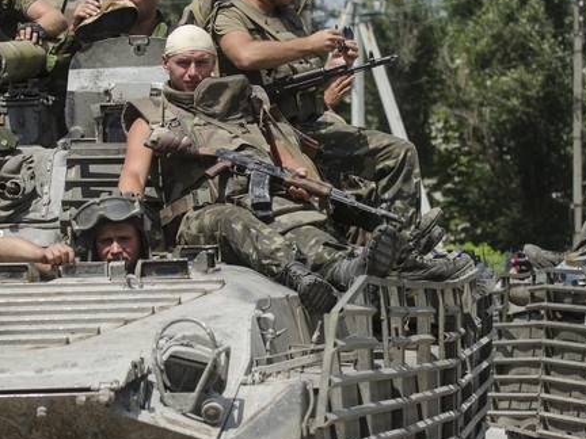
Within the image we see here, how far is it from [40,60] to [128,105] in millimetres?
1889

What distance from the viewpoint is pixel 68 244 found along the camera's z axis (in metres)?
9.97

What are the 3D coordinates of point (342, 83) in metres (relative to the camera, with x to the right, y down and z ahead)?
(0.30, -0.82, 12.83)

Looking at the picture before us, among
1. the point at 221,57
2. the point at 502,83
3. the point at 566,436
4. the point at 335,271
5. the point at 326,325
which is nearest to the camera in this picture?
the point at 326,325

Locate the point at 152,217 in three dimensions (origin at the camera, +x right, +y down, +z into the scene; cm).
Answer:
(-69, -1, 1050)

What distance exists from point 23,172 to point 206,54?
110 cm

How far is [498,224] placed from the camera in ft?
127

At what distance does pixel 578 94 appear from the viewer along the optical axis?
35.4 metres

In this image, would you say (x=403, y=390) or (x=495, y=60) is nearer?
(x=403, y=390)

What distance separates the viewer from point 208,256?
30.5ft

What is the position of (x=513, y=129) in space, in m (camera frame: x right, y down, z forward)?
(3.92, -1.61, 37.75)

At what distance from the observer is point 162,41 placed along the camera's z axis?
39.0ft

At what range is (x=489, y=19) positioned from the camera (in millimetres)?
37665

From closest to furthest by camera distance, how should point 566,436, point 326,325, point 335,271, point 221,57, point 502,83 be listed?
point 326,325
point 335,271
point 221,57
point 566,436
point 502,83

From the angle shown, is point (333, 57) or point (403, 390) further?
point (333, 57)

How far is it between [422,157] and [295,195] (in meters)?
31.4

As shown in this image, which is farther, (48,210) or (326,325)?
(48,210)

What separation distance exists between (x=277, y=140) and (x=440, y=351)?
4.81ft

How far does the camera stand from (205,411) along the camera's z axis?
760 cm

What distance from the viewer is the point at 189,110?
34.7ft

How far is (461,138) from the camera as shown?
39.2m

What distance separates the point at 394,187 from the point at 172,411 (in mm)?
4158

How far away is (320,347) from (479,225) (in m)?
30.7
